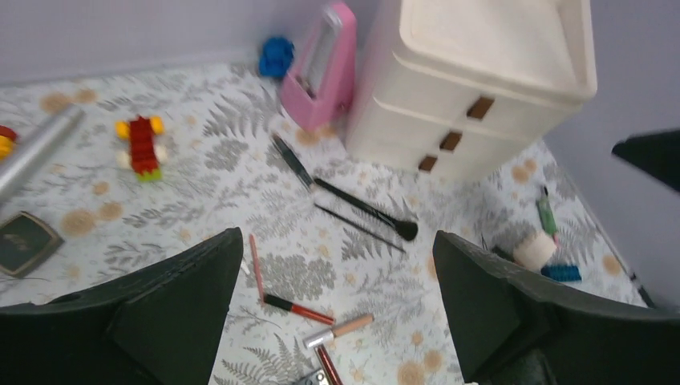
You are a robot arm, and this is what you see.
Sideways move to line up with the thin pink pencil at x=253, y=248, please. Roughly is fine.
left 13 centimeters

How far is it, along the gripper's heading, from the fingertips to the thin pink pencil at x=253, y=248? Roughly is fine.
18 centimeters

